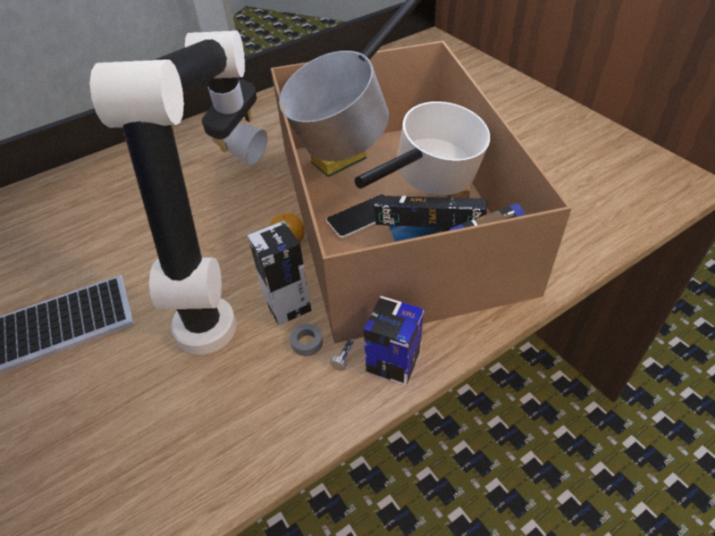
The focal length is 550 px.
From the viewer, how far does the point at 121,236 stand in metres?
1.194

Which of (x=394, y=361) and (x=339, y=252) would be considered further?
(x=339, y=252)

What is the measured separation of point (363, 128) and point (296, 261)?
1.076ft

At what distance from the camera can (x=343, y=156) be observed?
1120 mm

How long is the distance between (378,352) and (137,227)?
65.5cm

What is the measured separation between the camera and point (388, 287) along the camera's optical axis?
90.1 cm

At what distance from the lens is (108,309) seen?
1038 millimetres

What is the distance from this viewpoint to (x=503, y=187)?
1093mm

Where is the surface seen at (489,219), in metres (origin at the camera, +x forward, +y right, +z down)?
(0.940, 0.225, -0.083)

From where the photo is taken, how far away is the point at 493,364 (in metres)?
2.030

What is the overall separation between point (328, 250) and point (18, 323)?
0.596m

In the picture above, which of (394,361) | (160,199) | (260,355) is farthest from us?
(260,355)

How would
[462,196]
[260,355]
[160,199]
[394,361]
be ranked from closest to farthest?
[160,199], [394,361], [260,355], [462,196]

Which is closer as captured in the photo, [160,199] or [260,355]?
[160,199]

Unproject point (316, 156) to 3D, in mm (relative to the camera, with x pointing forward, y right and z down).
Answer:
(1150, -85, -232)

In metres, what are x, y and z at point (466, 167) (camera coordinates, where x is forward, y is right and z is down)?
(1.038, 0.204, -0.189)

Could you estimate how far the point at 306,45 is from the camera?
157.1 centimetres

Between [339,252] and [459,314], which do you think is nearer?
[459,314]

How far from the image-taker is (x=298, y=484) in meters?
0.816

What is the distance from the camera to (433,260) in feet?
2.884

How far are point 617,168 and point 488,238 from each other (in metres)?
0.589

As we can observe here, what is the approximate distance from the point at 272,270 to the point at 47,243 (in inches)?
23.67

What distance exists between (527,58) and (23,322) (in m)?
1.391
